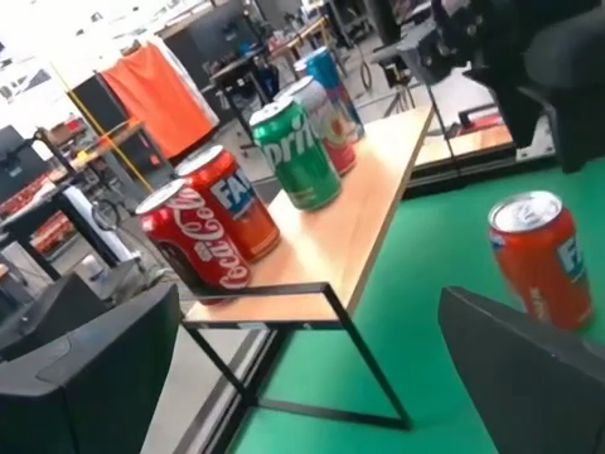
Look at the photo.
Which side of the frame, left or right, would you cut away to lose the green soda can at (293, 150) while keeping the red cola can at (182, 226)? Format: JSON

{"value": "right"}

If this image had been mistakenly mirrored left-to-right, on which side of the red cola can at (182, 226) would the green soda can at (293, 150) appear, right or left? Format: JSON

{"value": "left"}

